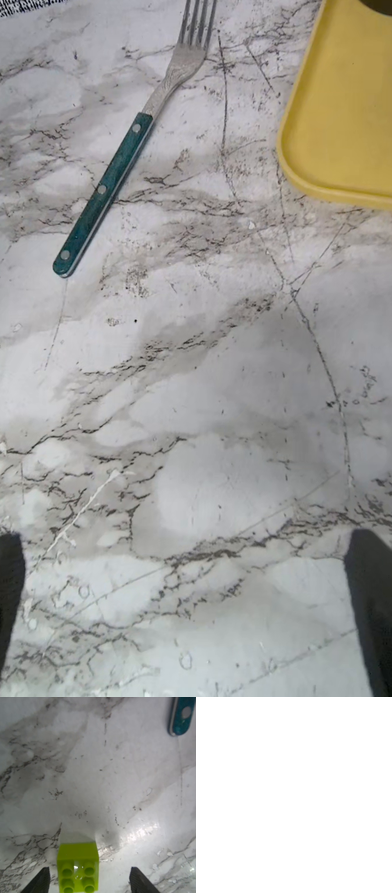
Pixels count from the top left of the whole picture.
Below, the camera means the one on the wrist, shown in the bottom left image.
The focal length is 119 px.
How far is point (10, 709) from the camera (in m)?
0.069
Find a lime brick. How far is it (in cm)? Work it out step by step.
Pixel: (78, 874)
Edge pixels: (57, 870), (98, 868)
Apparent span = sqrt((98 - 57)^2 + (870 - 868)^2) = 41 px
Actual span: about 2.9 cm
Depth = focal length * actual span / apparent span = 119 * 2.9 / 41 = 8.4 cm
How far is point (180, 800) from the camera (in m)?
0.098
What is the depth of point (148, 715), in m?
0.077
